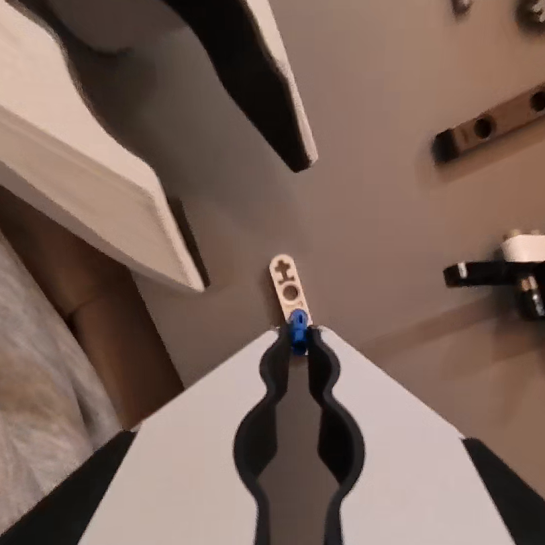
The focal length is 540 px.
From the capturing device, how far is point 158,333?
0.18 metres

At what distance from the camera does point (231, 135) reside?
0.17 meters

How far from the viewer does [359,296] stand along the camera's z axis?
0.17m

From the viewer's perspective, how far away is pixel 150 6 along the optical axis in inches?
5.47

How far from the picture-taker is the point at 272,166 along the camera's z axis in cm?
16.8

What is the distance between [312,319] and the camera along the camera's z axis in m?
0.17

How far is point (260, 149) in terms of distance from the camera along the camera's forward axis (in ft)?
0.55
